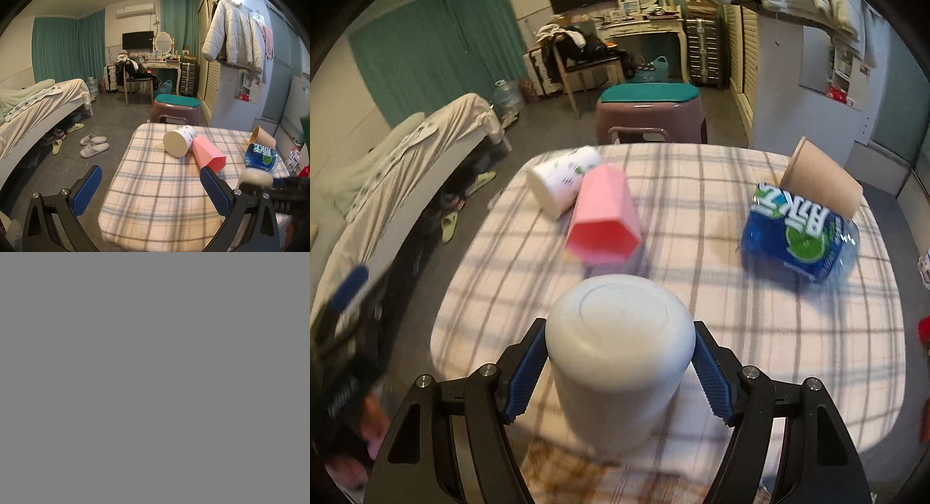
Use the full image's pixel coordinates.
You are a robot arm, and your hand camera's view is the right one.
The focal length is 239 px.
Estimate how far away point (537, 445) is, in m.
0.15
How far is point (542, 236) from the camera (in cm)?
27.9
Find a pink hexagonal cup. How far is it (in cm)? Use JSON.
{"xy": [605, 217], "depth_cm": 18.9}
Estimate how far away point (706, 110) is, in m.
1.40
